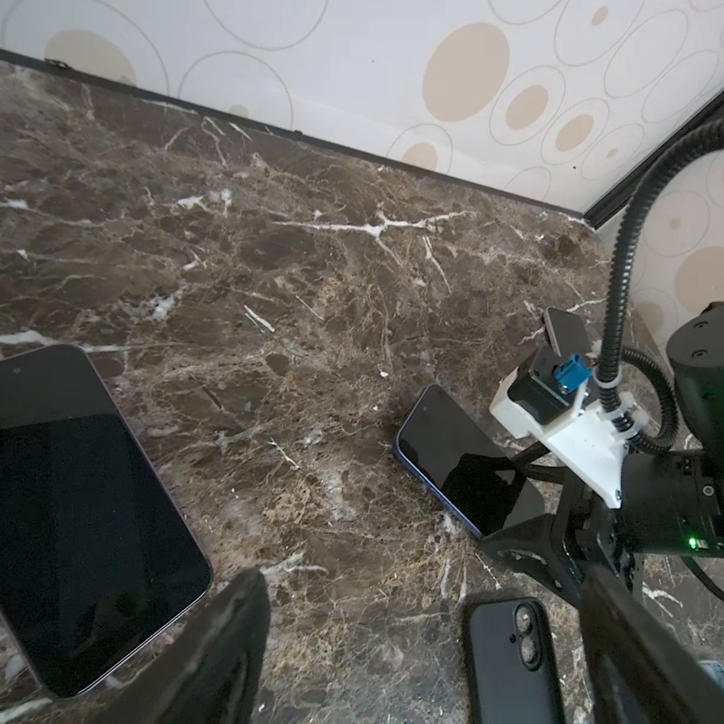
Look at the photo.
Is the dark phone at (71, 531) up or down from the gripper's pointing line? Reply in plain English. To aim directly at the dark phone at (71, 531), the end effector must shift, in its own frame, down.
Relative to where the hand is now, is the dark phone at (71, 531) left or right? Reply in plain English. With respect to the fingers, the dark phone at (71, 531) is located on the left.
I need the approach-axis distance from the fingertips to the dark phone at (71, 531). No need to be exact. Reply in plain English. The forward distance from the fingertips along the gripper's pointing direction to the dark phone at (71, 531) is 77 mm.
